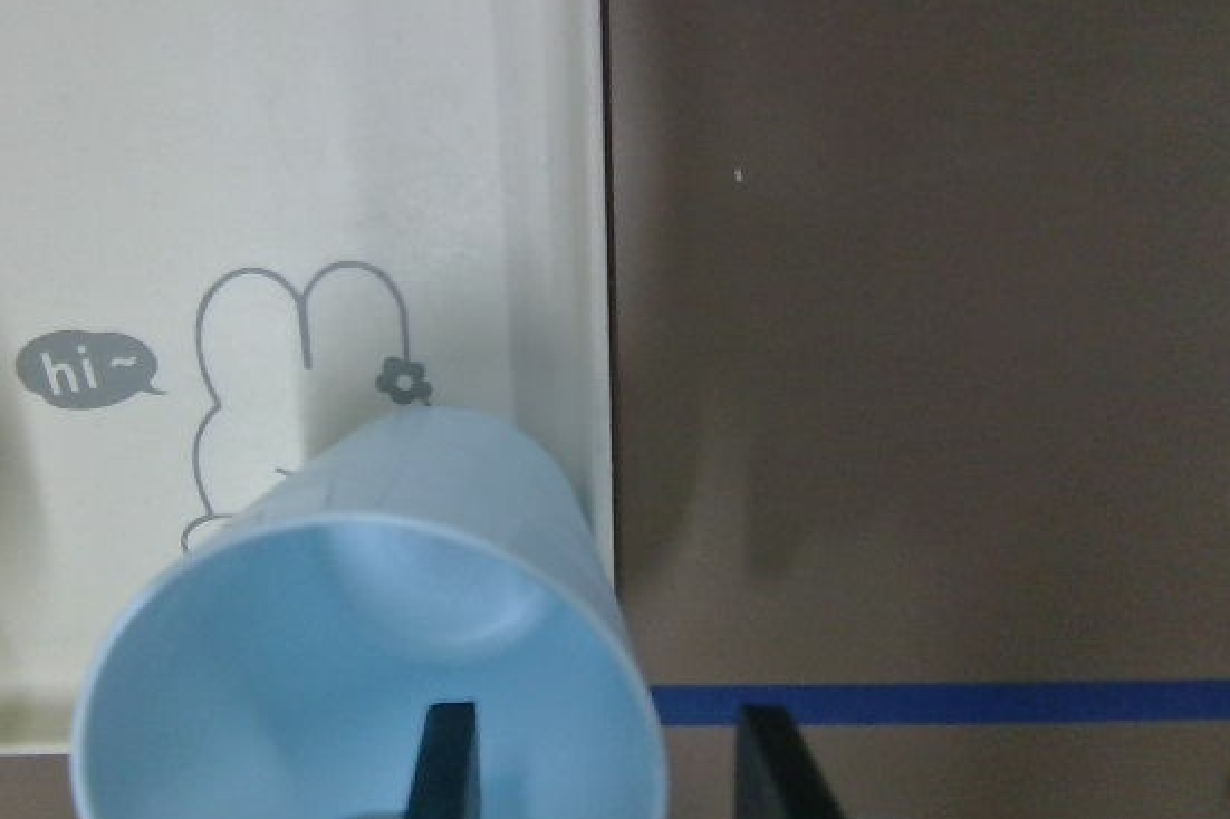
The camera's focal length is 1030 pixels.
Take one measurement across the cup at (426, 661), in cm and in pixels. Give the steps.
Physical size ≈ 6.5 cm
Edges: (112, 632), (641, 681)
Size in pixels = sqrt((641 - 112)^2 + (681 - 632)^2) = 531 px
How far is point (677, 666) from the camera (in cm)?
22.2
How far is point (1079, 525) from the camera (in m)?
0.210
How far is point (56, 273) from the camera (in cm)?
20.0
